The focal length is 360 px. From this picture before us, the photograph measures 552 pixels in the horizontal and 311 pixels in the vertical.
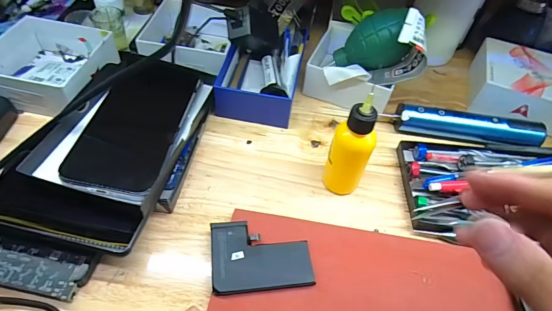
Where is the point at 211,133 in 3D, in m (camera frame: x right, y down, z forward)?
(-0.068, -0.023, 0.377)

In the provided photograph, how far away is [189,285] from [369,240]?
152mm

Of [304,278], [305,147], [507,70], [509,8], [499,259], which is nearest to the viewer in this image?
[499,259]

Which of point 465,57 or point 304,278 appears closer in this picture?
point 304,278

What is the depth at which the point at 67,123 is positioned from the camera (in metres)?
0.31

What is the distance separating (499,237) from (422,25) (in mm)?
262

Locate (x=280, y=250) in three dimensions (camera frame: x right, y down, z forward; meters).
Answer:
(0.004, 0.076, 0.288)

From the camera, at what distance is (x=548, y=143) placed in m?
0.42

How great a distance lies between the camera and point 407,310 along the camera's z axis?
0.27 metres

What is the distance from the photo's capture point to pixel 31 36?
0.42 m

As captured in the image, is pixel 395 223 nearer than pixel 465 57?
Yes

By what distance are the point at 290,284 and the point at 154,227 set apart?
123 mm

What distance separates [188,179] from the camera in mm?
338

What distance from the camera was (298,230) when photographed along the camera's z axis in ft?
0.99

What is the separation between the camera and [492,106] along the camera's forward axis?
41.9 cm

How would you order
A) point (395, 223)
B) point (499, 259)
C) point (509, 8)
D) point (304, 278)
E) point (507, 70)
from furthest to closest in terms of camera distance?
point (509, 8), point (507, 70), point (395, 223), point (304, 278), point (499, 259)

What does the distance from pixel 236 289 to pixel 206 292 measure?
0.078 feet

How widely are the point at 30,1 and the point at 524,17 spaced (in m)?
0.65

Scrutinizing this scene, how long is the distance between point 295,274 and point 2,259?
21.7cm

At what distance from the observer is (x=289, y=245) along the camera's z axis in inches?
11.47

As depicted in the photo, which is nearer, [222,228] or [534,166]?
[222,228]

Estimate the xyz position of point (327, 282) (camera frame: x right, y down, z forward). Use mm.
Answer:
(39, 97, 274)

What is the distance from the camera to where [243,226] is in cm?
29.8
